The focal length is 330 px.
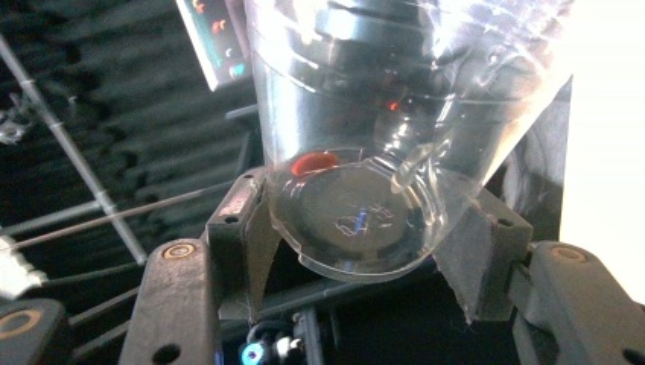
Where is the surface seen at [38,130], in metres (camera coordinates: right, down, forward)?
(-1.772, -0.330, 2.044)

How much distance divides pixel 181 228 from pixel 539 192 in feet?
7.334

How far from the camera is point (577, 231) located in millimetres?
361

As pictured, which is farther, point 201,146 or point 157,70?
point 201,146

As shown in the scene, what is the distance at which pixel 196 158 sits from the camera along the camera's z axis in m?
2.194

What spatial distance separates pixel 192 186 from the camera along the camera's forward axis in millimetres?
2285

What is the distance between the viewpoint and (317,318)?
129.3cm

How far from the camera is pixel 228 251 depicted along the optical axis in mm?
76

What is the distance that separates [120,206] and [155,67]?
1.035 m

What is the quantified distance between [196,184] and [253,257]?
2.359 meters

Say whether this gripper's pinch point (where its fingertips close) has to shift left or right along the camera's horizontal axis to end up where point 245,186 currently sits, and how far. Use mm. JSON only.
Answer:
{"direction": "left", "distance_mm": 31}

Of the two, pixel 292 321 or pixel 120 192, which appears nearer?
pixel 292 321

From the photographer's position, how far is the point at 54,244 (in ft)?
7.978

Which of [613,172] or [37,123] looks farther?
[37,123]

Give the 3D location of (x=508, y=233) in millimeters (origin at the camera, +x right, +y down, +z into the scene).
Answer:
(42, 11, 74)

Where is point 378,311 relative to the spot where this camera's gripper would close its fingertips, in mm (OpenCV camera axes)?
(214, 510, 1218)

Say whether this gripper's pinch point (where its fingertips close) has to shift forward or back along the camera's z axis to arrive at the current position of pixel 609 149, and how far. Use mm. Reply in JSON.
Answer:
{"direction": "forward", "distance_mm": 177}

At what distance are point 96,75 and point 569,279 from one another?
7.868ft

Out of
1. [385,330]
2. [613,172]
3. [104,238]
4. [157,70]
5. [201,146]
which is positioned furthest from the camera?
[104,238]

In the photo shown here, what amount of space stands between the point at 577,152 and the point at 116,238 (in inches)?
109.99

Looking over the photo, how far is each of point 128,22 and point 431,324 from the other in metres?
2.137

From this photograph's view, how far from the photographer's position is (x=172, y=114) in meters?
2.045

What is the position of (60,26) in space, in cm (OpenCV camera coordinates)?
(-144.4, -86.0, 180.2)

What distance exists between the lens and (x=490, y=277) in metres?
0.078

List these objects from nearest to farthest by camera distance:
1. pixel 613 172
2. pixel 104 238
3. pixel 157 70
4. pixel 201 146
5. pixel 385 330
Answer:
pixel 613 172, pixel 385 330, pixel 157 70, pixel 201 146, pixel 104 238

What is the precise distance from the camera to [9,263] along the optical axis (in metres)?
2.293

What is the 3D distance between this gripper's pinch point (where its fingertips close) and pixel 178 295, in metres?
0.067
